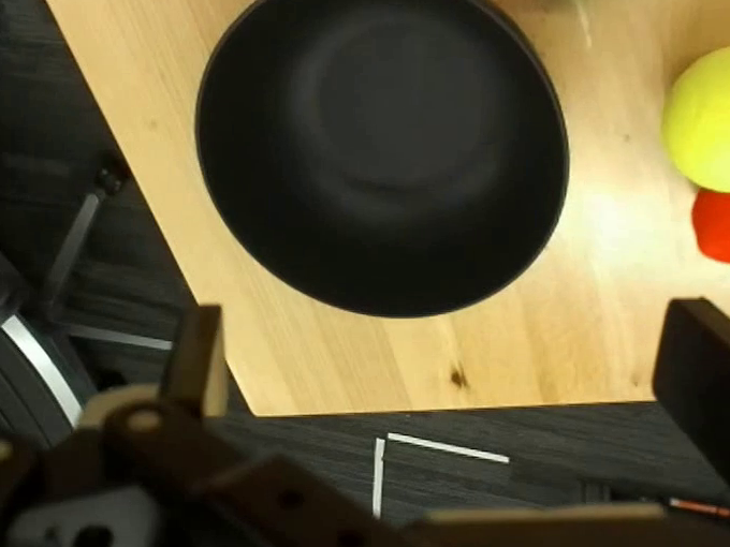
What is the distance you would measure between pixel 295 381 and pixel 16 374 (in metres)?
0.988

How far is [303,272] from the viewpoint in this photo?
1.374ft

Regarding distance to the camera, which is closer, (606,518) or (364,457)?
(606,518)

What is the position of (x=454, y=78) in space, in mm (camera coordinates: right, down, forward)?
(43, -94, 390)

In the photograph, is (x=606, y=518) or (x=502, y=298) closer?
(x=606, y=518)

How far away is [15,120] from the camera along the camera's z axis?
61.30 inches

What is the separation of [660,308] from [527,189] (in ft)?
0.392

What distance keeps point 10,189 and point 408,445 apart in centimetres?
108.9

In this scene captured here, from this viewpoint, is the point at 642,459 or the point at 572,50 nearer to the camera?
the point at 572,50

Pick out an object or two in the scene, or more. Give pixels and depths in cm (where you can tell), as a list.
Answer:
- pale strip (217, 383)
- silver-grey bracket (130, 534): 10.3 cm

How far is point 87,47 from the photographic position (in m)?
0.431

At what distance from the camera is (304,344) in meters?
0.526

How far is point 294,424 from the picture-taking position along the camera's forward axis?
1.985 metres

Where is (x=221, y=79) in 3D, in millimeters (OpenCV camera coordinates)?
(-65, -87, 355)

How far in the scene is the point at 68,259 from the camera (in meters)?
1.616

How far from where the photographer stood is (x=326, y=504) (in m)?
0.085

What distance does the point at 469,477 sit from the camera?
193.7 cm

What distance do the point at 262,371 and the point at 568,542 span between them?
473 mm
